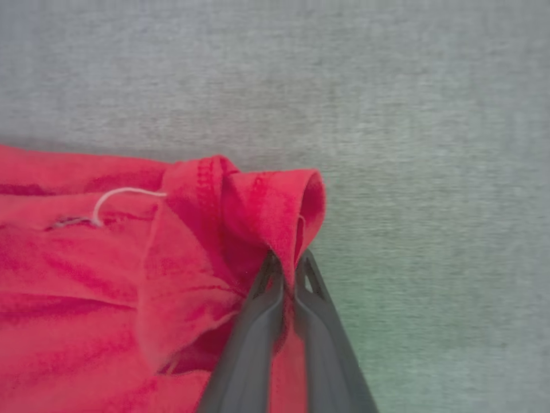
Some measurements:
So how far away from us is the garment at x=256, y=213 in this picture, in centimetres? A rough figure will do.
Its depth is about 9 centimetres.

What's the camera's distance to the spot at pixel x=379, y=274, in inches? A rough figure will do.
Roughly 4 inches.

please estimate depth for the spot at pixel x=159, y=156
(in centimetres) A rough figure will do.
Roughly 11 centimetres.

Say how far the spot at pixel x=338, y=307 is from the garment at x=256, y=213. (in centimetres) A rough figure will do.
5 centimetres

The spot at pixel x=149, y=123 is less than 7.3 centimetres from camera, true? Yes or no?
no

